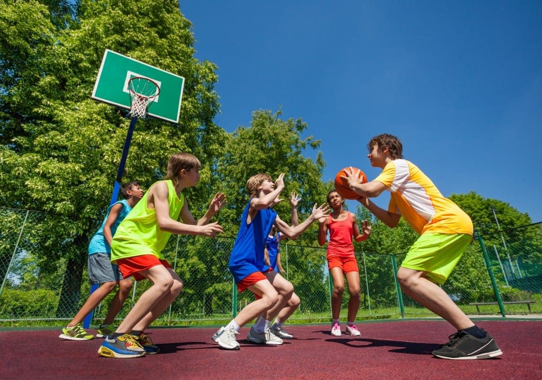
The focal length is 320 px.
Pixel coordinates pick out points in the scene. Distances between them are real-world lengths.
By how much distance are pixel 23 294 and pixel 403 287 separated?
7290mm

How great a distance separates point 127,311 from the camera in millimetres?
7875

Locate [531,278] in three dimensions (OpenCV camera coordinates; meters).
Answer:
(6.93, 2.36, 8.46)

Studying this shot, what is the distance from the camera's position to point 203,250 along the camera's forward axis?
359 inches

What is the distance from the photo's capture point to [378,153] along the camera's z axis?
325 centimetres

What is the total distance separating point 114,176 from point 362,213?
20.5 meters

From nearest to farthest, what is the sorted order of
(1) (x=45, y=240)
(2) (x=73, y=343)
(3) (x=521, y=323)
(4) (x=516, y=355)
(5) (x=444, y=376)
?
1. (5) (x=444, y=376)
2. (4) (x=516, y=355)
3. (2) (x=73, y=343)
4. (3) (x=521, y=323)
5. (1) (x=45, y=240)

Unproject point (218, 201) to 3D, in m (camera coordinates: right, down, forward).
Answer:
(-0.55, 0.12, 3.31)

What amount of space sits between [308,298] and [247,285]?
7.89m

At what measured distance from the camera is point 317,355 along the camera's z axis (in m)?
2.79

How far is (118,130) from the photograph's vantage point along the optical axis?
36.1ft

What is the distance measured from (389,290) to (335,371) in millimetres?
10468

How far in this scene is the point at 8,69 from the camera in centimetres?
1217

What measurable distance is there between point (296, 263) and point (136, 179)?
6.15 metres

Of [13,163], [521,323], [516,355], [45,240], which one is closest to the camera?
[516,355]

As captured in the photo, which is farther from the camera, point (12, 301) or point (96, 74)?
point (96, 74)

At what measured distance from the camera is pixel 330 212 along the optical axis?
5.24m

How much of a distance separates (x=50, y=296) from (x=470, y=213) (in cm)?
4042

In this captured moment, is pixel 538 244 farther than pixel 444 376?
Yes

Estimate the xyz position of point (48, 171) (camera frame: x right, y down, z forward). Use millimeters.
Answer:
(-7060, -581, 10117)

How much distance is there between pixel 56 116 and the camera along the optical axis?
10977 millimetres

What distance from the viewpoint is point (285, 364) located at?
2.35 m

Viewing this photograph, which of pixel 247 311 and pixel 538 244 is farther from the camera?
pixel 538 244
